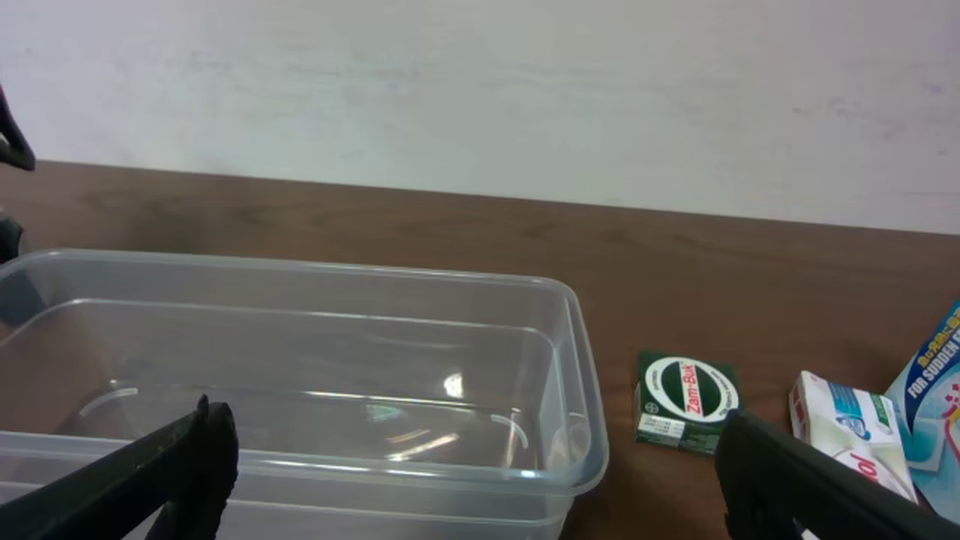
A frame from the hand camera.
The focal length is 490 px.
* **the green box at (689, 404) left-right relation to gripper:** right
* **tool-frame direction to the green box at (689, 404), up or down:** down
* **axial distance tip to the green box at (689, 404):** 6.4in
